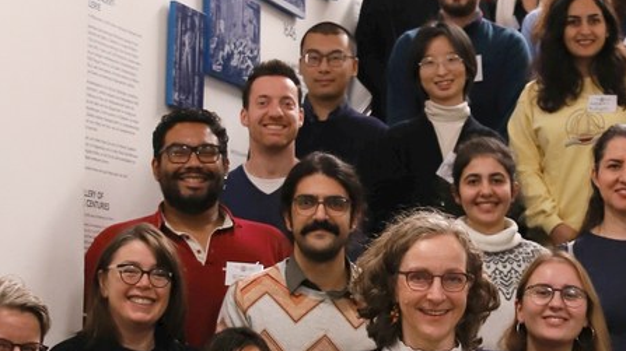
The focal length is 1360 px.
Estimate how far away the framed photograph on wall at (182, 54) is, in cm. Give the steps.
Opposite edges: (185, 4), (184, 108)
True span ≈ 36.7 cm
Apparent span = √((185 - 184)² + (108 - 4)²) = 104 px
Distance = focal length × true span / apparent span = 1360 × 36.7 / 104 = 479.9 cm
